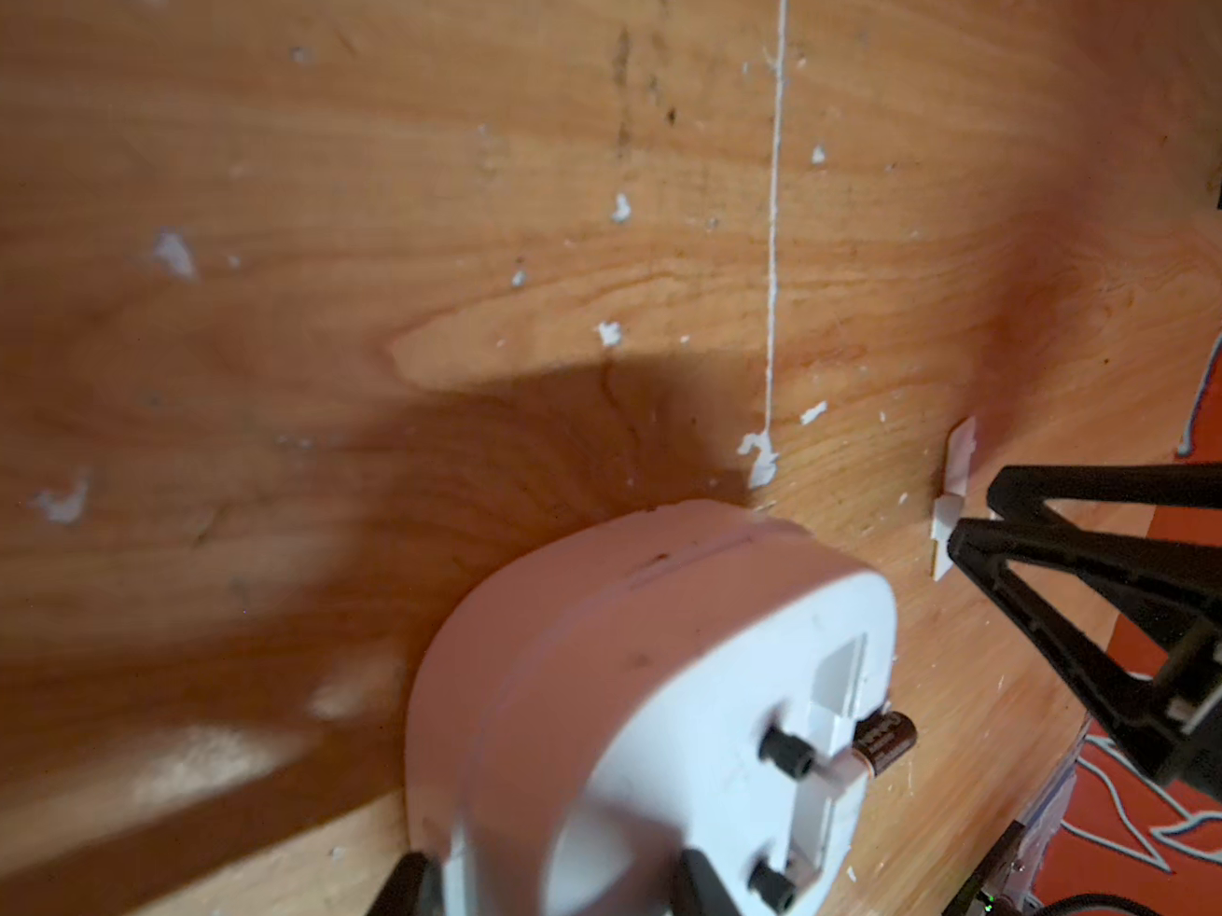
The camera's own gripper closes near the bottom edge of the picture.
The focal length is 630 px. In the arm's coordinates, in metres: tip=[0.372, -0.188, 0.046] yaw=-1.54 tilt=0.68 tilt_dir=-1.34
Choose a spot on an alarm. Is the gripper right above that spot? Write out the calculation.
Alarm: at (616, 724)
Where the gripper would land: (551, 883)
Error right in the picture ≈ 0.004 m
Error up in the picture ≈ 0.030 m
Picture right, in the arm's axes = (cos(yaw), sin(yaw)) = (cos(-1.54), sin(-1.54)) = (0.031, -1.000)
Picture up, in the arm's axes = (-sin(yaw), cos(yaw)) = (1.000, 0.031)
Move = error right · picture right + error up · picture up = 0.004 · (0.031, -1.000) + 0.030 · (1.000, 0.031) = (0.030, -0.003) m
Target = tip + move = (0.372, -0.188) + (0.030, -0.003) = (0.402, -0.191) m
Distance to move = √(0.030² + (-0.003)²) = 0.030 m
Lined up (within 0.02 m)? 0.030 ≥ 0.02, so no
